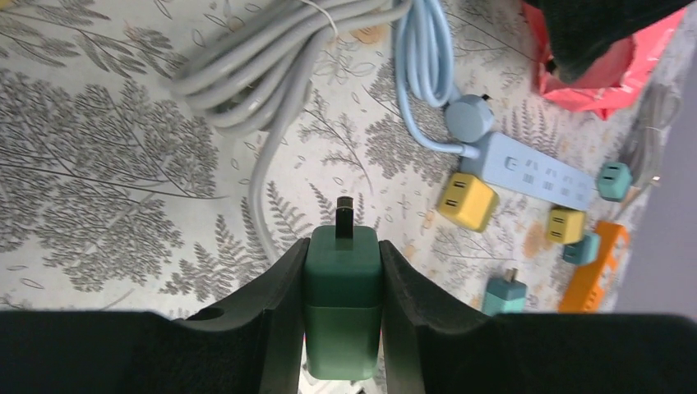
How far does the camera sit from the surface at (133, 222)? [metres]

Maybe 0.184 metres.

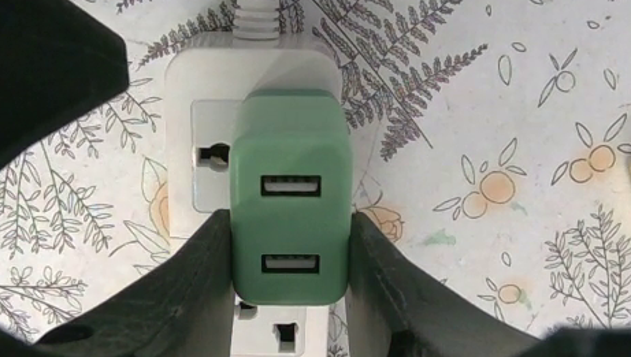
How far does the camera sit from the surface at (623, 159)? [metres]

Maybe 0.206 metres.

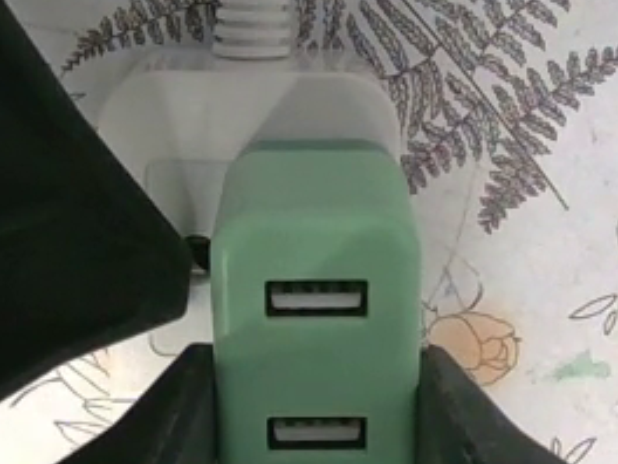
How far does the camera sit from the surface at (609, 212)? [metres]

Maybe 0.199 metres.

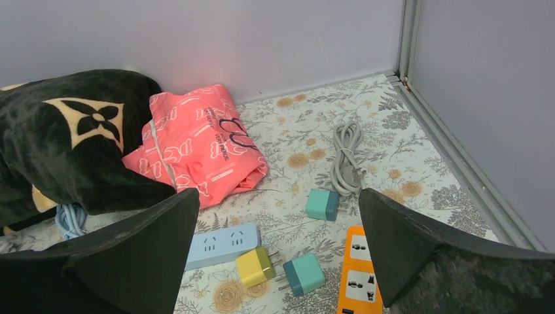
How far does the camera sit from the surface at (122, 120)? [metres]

Maybe 0.545 metres.

